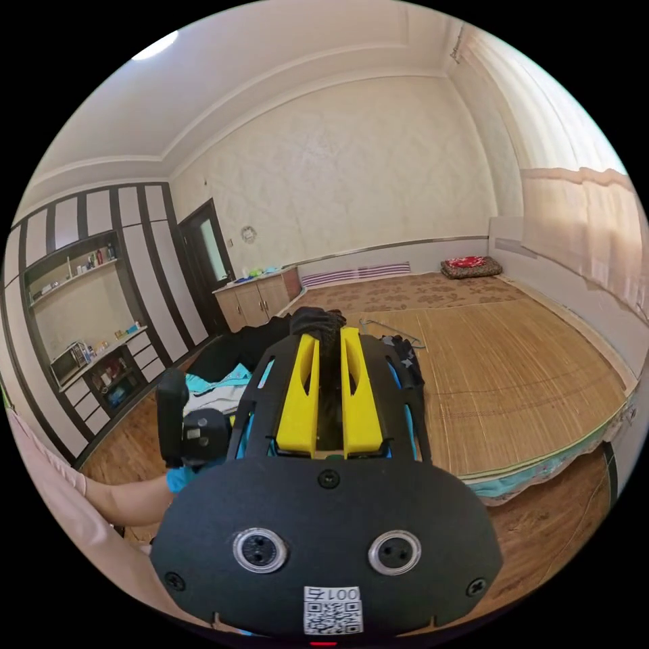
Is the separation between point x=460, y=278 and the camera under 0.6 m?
nope

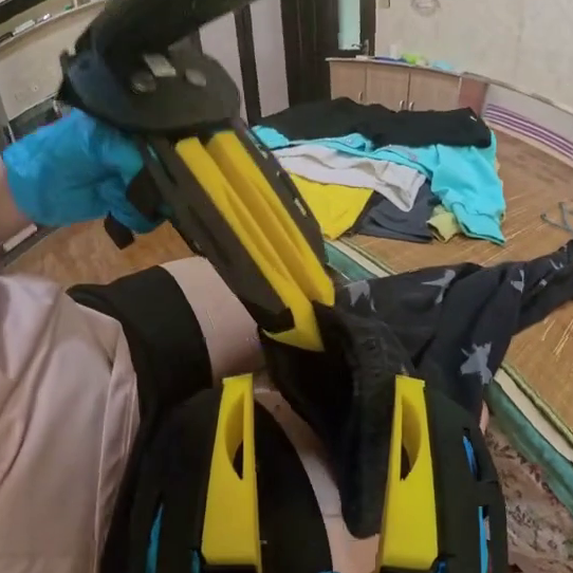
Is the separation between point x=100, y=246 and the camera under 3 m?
yep

